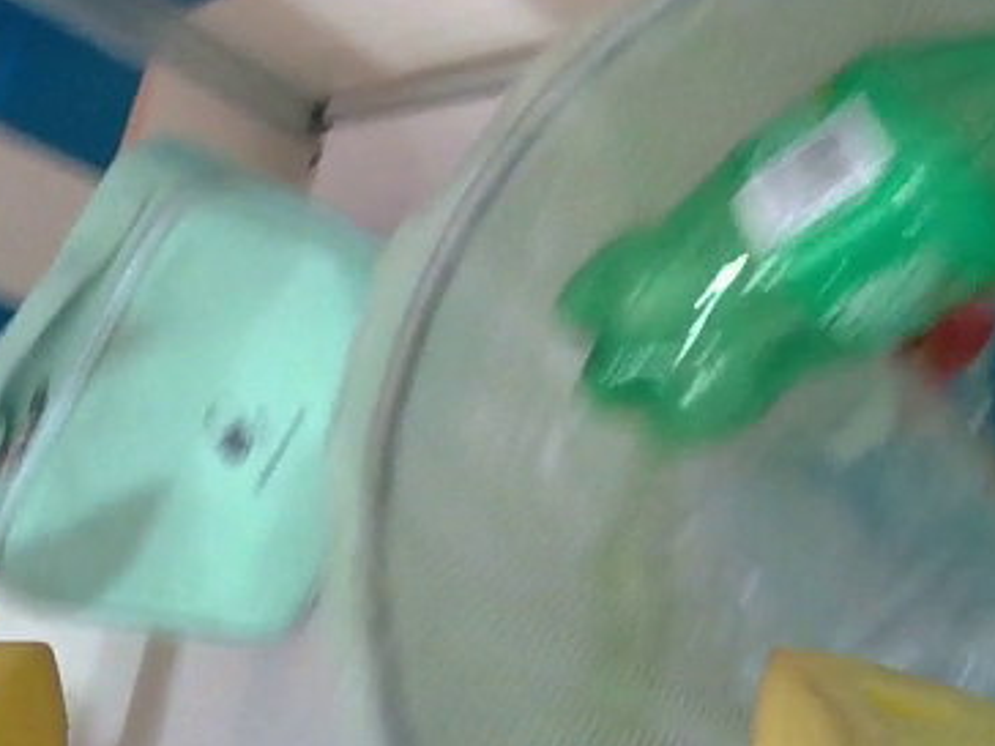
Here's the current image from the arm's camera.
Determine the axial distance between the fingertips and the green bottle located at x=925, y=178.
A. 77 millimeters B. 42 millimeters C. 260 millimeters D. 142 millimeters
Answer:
D.
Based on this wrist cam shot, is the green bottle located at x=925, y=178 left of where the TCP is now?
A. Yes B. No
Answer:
B.
